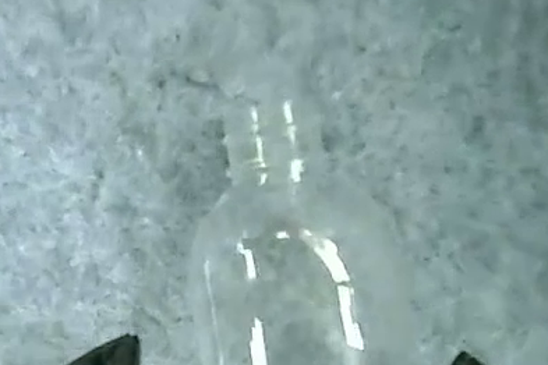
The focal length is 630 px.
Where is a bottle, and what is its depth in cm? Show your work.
Pixel: (301, 301)
Edges: (201, 355), (411, 322)
Size in pixels = sqrt((411 - 201)**2 + (355 - 322)**2) = 213 px
Actual size ~ 5.4 cm
Depth = focal length * actual size / size in pixels = 630 * 5.4 / 213 = 16.0 cm
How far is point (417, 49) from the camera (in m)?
0.147
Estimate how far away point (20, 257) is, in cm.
13.1
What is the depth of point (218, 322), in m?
0.144
